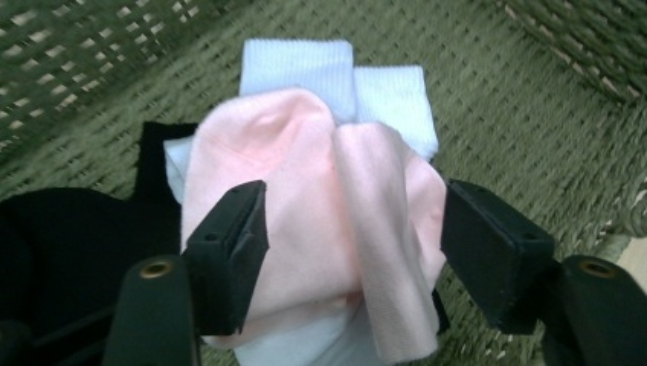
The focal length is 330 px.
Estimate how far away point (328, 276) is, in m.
0.122
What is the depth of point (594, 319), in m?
0.053
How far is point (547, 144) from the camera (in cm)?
22.3
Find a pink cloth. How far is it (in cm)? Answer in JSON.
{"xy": [356, 195], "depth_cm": 9.6}
